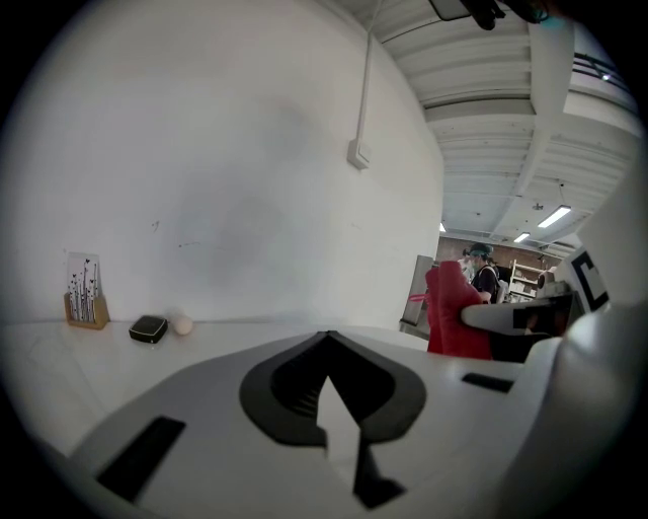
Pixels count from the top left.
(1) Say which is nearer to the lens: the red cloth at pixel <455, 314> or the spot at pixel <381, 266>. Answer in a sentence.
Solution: That's the red cloth at pixel <455, 314>.
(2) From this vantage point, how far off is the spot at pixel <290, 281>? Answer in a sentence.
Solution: It's 432 millimeters away.
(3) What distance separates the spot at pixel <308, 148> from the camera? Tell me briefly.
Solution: Around 386 millimeters.
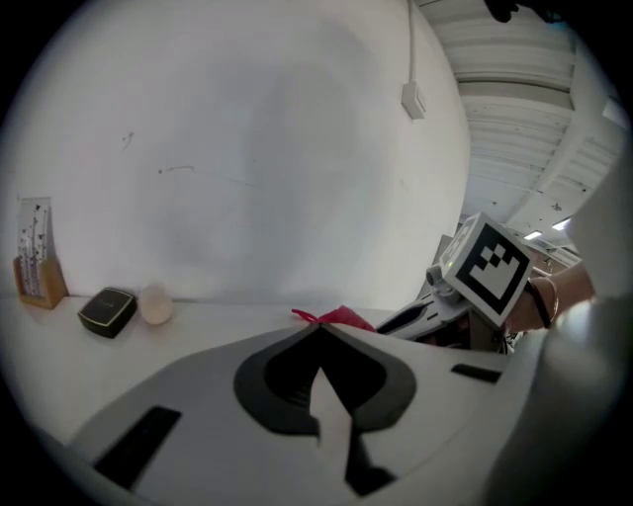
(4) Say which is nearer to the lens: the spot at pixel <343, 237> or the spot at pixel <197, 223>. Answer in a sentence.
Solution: That's the spot at pixel <197, 223>.
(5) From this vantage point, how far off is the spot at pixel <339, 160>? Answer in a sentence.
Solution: It's 245 millimeters away.
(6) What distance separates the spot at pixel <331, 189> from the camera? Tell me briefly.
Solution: Around 258 millimeters.
